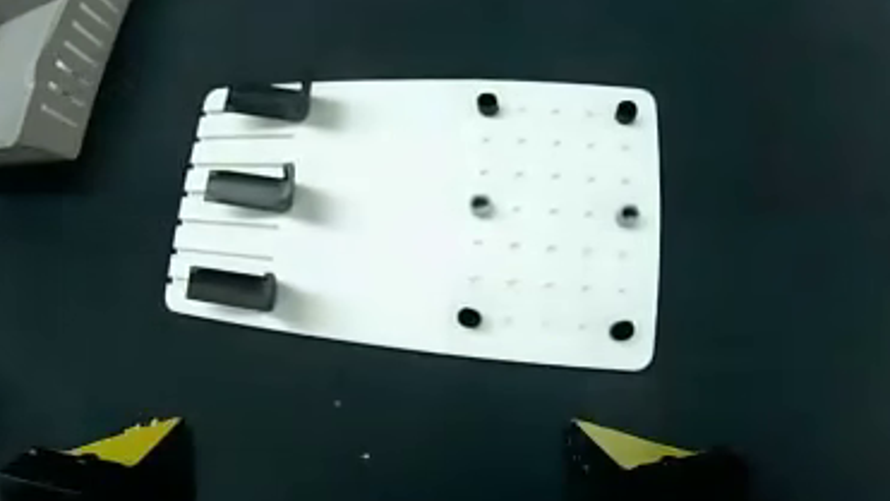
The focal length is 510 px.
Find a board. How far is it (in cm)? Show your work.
Pixel: (418, 219)
Endpoints: (407, 350), (429, 80)
Size in the image = sqrt((429 - 407)**2 + (350 - 80)**2) = 271 px
Physical size ~ 16.0 cm
Distance from the camera = focal length * physical size / size in the image = 510 * 16.0 / 271 = 30.1 cm
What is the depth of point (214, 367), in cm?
30.7
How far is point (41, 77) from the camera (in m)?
0.33
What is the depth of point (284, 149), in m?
0.32
